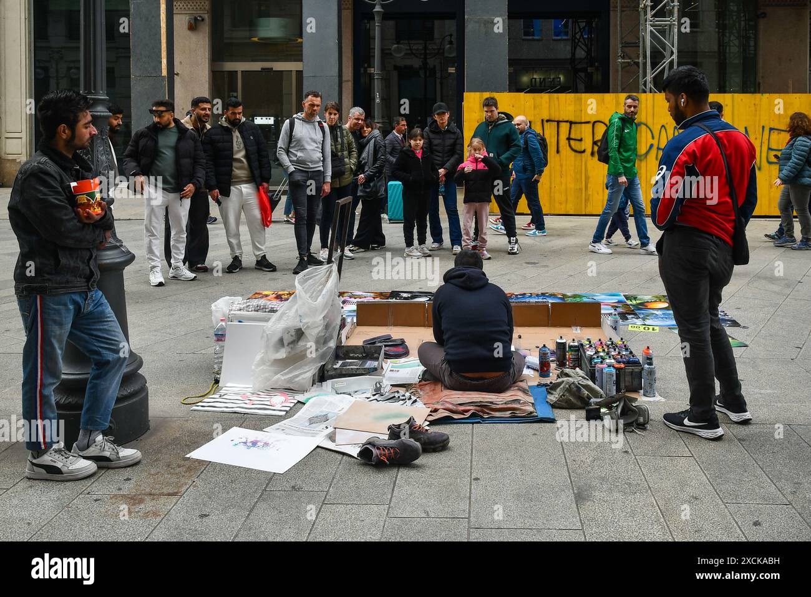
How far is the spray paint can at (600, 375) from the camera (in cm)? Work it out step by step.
Edge pixels: (600, 363), (599, 387)
Physical size: about 16.3 cm
Apparent size = sqrt((600 - 599)^2 + (387 - 363)^2) = 24 px
Focal length: about 920 px
Depth = focal length * physical size / apparent size = 920 * 16.3 / 24 = 624.8 cm
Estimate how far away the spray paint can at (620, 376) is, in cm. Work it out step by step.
Edge pixels: (619, 362), (619, 393)
Physical size: about 20.2 cm
Apparent size = 393 - 362 = 31 px
Depth = focal length * physical size / apparent size = 920 * 20.2 / 31 = 599.5 cm
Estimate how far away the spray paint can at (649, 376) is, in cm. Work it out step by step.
Edge pixels: (649, 356), (649, 398)
Physical size: about 27.0 cm
Apparent size = 398 - 356 = 42 px
Depth = focal length * physical size / apparent size = 920 * 27.0 / 42 = 591.4 cm
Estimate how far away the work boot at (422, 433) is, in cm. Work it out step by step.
Edge pixels: (390, 425), (447, 447)
Physical size: about 33.4 cm
Apparent size = sqrt((447 - 390)^2 + (447 - 425)^2) = 61 px
Depth = focal length * physical size / apparent size = 920 * 33.4 / 61 = 503.7 cm
